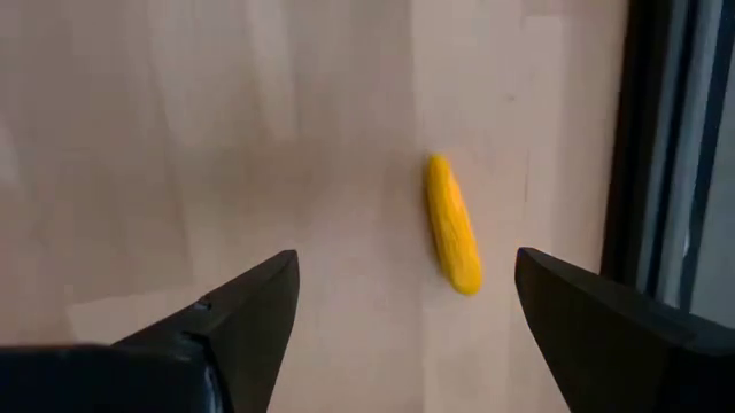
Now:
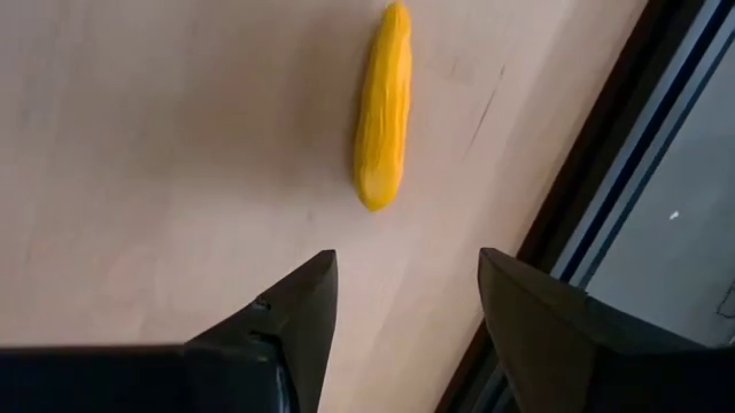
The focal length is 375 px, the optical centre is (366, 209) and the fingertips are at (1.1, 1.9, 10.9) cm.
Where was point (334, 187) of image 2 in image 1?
[434, 288]
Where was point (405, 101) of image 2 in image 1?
[466, 219]
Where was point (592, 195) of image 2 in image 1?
[641, 226]
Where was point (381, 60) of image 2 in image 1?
[439, 201]
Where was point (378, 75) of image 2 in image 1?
[441, 211]
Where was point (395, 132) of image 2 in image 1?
[467, 242]
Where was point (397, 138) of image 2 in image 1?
[470, 245]
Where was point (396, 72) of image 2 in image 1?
[453, 204]
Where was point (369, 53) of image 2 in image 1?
[427, 195]
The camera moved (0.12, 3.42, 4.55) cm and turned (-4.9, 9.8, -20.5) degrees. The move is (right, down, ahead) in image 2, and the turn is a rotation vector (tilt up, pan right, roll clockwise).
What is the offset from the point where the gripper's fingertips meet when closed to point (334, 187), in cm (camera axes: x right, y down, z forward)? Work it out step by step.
In image 1: (434, 288)
Lens distortion: small
Corrected for the turn = (434, 288) rotated by (4.9, -9.8, 20.5) degrees = (344, 262)
Shift in y = 262 - 187 = 75 px
Pixels from centre = 262 - 209 = 53 px
Depth = (focal length * move down - pixels from centre * move ahead) / shift = (375 * 3.42 - 53 * 4.55) / 75 = (1282.5 - 241.15) / 75 = 1041.35 / 75 = 13.9 cm
Right of the camera = (x - centre x) * depth / focal length = (334 - 366) * 13.9 / 375 = -1.2 cm
Down from the camera = (y - centre y) * depth / focal length = (187 - 209) * 13.9 / 375 = -0.8 cm
Offset = (right, down, depth) - fingertips = (-1.2, -0.8, 13.9) - (1.1, 1.9, 10.9) = (-2.3, -2.7, 3.0) cm
Would the fingertips close on that exact spot? no
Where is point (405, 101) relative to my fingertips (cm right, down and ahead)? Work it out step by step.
In image 1: (466, 219)
Lens distortion: small
Corrected for the turn = (466, 219) rotated by (4.9, -9.8, 20.5) degrees = (397, 210)
Shift in y = 210 - 101 = 109 px
Pixels from centre = 210 - 209 = 1 px
Depth = (focal length * move down - pixels from centre * move ahead) / shift = (375 * 3.42 - 1 * 4.55) / 109 = (1282.5 - 4.55) / 109 = 1277.95 / 109 = 11.7 cm
Right of the camera = (x - centre x) * depth / focal length = (405 - 366) * 11.7 / 375 = 1.2 cm
Down from the camera = (y - centre y) * depth / focal length = (101 - 209) * 11.7 / 375 = -3.4 cm
Offset = (right, down, depth) - fingertips = (1.2, -3.4, 11.7) - (1.1, 1.9, 10.9) = (0.1, -5.3, 0.8) cm
Would the fingertips close on that exact spot? no
